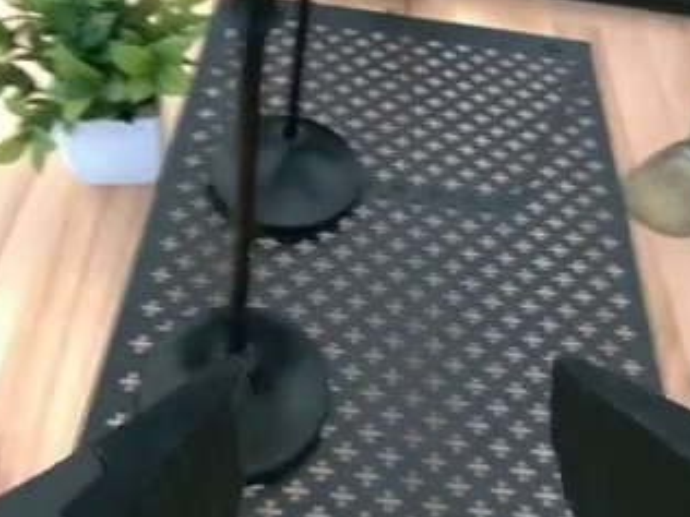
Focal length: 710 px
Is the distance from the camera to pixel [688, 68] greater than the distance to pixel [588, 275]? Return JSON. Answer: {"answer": true}
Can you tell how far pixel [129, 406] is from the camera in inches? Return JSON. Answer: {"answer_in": 9.8}
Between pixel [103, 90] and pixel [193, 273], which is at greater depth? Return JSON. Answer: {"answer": "pixel [103, 90]"}
